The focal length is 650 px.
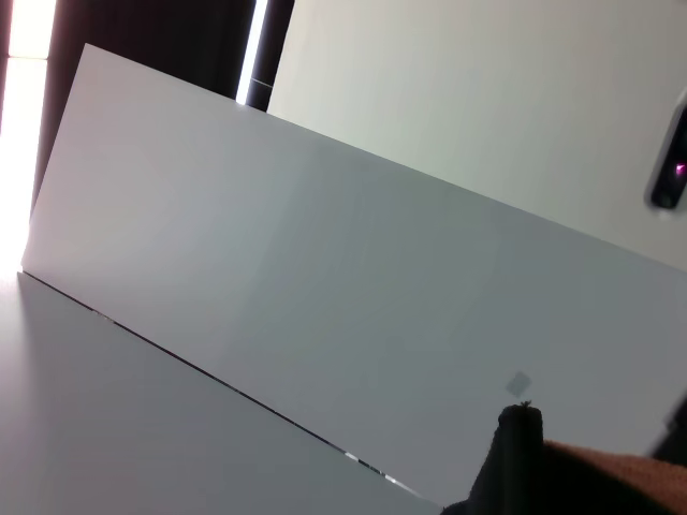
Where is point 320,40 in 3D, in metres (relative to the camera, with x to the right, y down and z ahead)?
(-0.038, -0.534, 1.590)

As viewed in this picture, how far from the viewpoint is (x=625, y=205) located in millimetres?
1350

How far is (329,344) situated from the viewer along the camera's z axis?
816mm

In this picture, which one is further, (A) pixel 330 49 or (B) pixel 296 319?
(A) pixel 330 49

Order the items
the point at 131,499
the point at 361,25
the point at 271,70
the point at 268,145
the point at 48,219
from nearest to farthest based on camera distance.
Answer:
the point at 131,499 < the point at 268,145 < the point at 48,219 < the point at 361,25 < the point at 271,70

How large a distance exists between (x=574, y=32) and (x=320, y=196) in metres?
0.883

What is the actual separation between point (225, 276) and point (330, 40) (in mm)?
915

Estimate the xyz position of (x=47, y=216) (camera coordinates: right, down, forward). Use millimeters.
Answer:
(-421, -65, 963)

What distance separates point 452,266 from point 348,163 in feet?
0.572

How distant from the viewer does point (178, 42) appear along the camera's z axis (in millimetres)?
1966

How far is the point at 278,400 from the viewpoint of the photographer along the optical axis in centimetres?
84.9

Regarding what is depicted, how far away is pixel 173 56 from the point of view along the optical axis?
197.9cm

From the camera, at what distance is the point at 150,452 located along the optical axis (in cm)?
71.4

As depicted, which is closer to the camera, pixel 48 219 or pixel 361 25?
pixel 48 219

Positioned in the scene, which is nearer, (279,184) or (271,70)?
(279,184)

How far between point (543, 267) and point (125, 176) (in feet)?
1.842

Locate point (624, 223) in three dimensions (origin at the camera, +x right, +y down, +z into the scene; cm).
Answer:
(58.7, -7.5, 134.5)

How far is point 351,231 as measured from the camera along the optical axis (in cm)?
79.0

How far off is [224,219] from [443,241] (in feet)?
0.948

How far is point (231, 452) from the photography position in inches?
29.79

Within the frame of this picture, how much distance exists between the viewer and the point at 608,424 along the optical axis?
2.328 feet

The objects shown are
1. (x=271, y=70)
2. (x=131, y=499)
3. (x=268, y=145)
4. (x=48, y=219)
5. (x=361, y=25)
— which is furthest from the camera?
(x=271, y=70)

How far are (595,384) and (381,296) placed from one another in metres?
0.253
